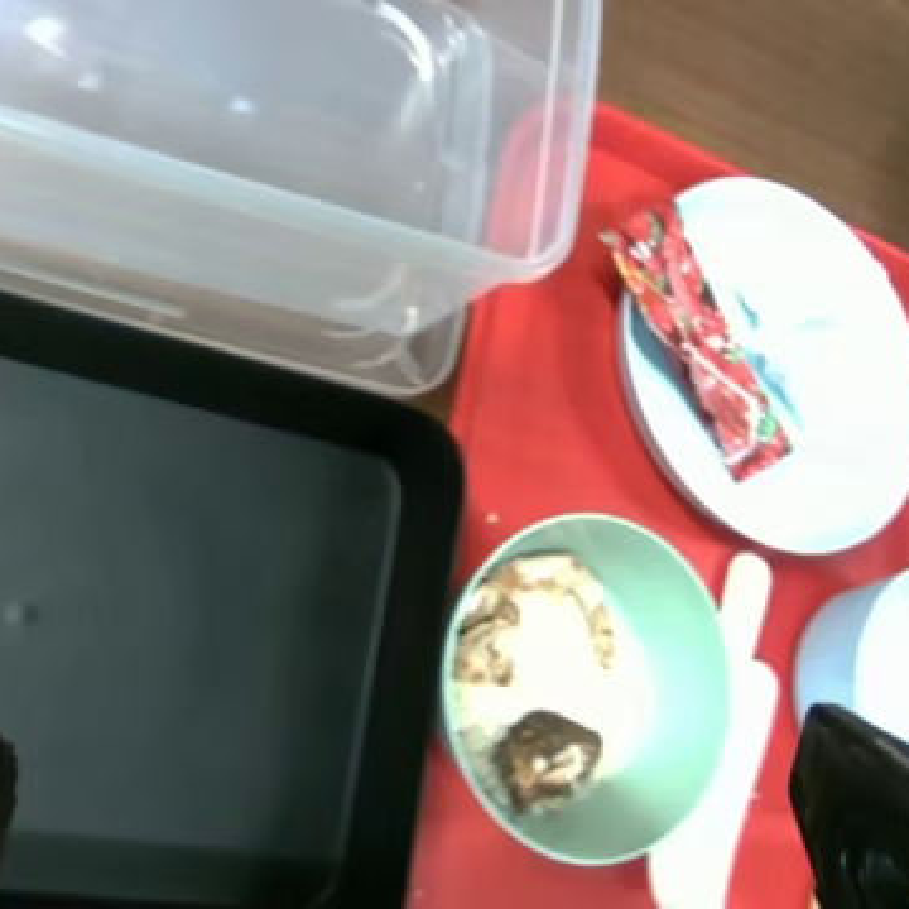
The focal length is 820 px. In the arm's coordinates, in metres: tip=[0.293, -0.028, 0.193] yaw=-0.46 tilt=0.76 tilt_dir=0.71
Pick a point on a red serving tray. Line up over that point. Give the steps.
Red serving tray: pixel (556, 455)
Going straight down, the gripper lands at: (193, 678)
Gap right in the image ≈ 0.146 m
Gap up in the image ≈ 0.092 m
Image right, in the arm's axes = (cos(yaw), sin(yaw)) = (cos(-0.46), sin(-0.46)) = (0.896, -0.444)
Image up, in the arm's axes = (-sin(yaw), cos(yaw)) = (0.444, 0.896)
Move = gap right · image right + gap up · image up = 0.146 · (0.896, -0.444) + 0.092 · (0.444, 0.896) = (0.172, 0.018) m
Target = tip + move = (0.293, -0.028) + (0.172, 0.018) = (0.465, -0.010) m
Length of the move = √(0.172² + 0.018²) = 0.173 m
Lined up before the move (within 0.02 m)? 0.173 ≥ 0.02, so no
